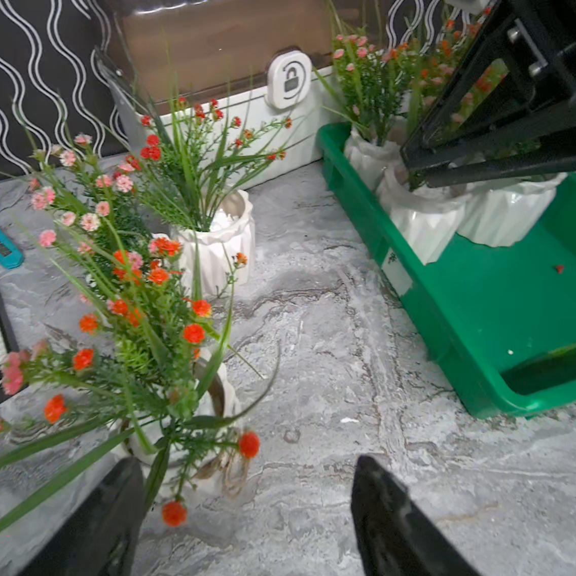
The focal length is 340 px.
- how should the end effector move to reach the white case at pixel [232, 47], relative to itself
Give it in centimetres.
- 2 centimetres to the left; 13 centimetres up; 32 centimetres forward
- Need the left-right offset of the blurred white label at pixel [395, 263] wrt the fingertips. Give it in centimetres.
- 15 centimetres to the right
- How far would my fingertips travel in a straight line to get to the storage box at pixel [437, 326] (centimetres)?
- 26 centimetres
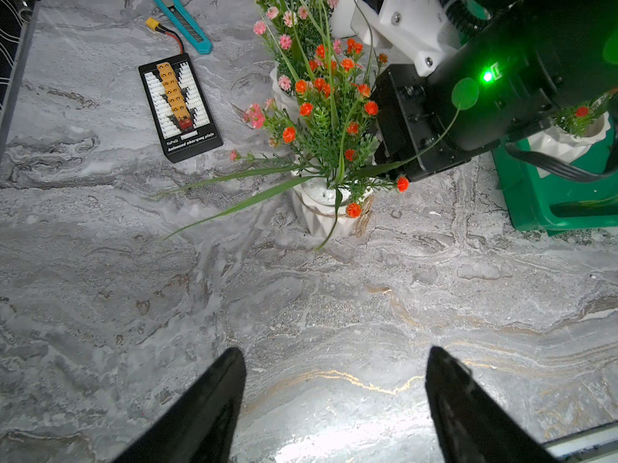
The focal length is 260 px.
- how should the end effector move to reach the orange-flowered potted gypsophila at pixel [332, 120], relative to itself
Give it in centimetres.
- 0 centimetres to the left; 6 centimetres up; 13 centimetres forward
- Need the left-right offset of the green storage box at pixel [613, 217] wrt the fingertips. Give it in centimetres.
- 30 centimetres to the right
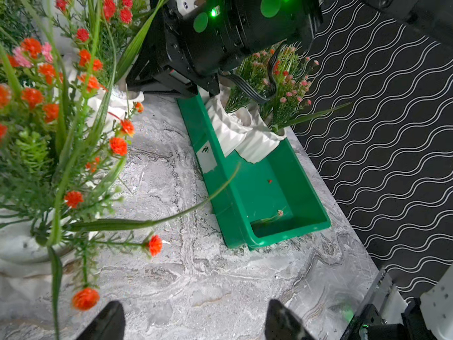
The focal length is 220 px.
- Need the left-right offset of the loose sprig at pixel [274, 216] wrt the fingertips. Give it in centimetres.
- 15 centimetres to the right
